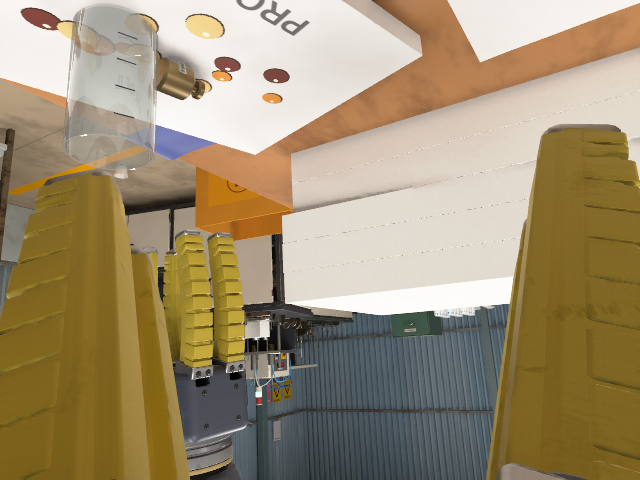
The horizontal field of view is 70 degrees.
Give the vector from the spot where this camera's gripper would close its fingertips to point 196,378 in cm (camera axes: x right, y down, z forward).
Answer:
(-9.3, 11.3, 19.2)

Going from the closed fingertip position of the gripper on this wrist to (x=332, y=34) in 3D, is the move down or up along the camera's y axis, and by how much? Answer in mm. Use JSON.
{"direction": "up", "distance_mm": 167}

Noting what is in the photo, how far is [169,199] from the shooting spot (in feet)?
11.272

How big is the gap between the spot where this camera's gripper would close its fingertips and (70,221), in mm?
72

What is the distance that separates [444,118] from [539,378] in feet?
1.782

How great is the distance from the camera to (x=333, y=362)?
6.238 meters

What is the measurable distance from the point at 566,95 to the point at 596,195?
18.88 inches

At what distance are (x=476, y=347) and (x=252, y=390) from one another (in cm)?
269.2

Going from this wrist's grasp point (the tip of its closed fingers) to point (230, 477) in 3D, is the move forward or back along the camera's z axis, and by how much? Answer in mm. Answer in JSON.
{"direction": "forward", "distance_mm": 211}

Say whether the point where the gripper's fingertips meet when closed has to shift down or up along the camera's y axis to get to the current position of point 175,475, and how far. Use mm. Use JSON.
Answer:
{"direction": "down", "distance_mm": 58}

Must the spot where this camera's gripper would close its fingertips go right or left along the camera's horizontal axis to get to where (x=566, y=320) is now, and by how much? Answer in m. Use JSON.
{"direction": "right", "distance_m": 0.038}

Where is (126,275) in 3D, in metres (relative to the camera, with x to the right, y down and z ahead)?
(-0.045, 0.008, 0.108)

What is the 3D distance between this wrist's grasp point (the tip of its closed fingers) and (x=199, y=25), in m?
0.300

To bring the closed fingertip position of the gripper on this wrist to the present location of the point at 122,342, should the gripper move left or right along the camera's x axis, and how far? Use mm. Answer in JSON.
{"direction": "left", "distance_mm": 38}

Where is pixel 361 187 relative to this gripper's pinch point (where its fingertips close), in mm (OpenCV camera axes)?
(53, -59, 464)

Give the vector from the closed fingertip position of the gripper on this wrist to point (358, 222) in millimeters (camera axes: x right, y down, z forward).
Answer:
(48, -12, 451)

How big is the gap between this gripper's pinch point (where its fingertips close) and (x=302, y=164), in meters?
0.530

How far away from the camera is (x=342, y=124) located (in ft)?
1.973

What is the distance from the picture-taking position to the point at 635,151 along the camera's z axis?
46.5 cm

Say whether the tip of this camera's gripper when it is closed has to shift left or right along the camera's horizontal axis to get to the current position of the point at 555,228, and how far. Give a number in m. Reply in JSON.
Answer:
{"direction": "right", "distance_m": 0.046}
